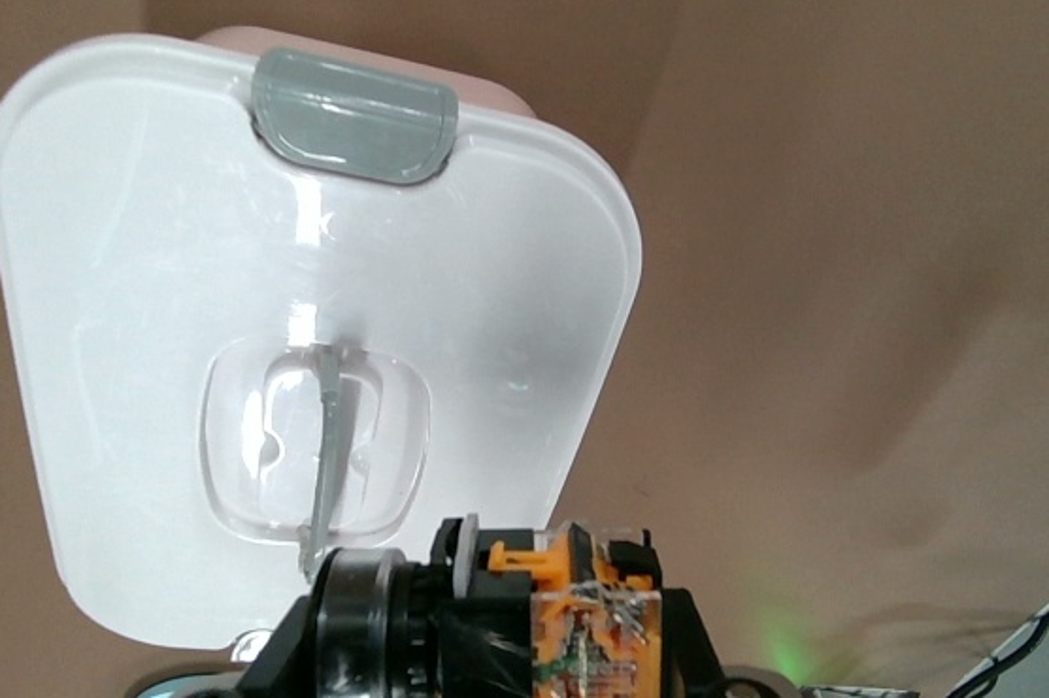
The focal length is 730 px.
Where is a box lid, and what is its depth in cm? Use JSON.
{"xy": [261, 340], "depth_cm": 28.9}
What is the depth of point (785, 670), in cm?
79.9
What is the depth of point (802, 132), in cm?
42.5
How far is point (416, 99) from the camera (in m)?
0.242
